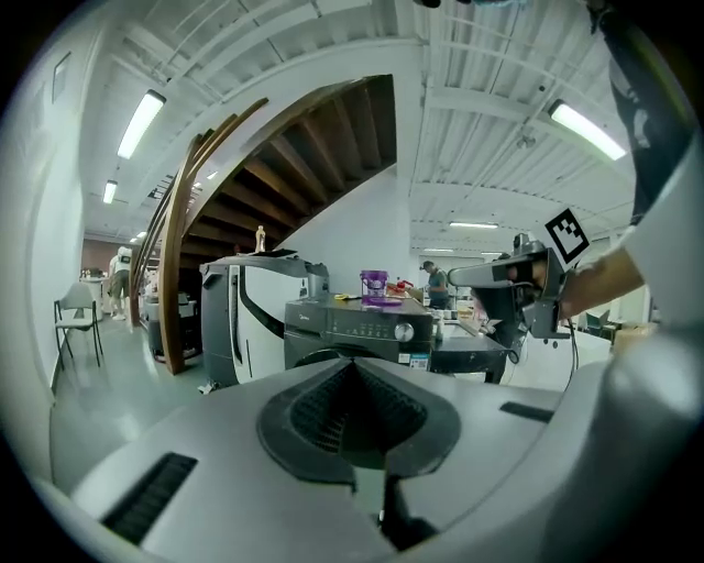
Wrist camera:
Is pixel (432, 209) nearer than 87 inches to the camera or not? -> No
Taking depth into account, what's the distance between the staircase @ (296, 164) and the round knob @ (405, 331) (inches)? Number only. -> 61.0
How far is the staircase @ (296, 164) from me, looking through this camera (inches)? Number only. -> 49.7
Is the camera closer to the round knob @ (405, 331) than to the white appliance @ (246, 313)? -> Yes
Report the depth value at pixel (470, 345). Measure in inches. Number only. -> 35.6
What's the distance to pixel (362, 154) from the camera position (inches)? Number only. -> 64.1
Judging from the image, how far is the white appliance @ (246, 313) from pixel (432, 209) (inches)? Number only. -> 151.8
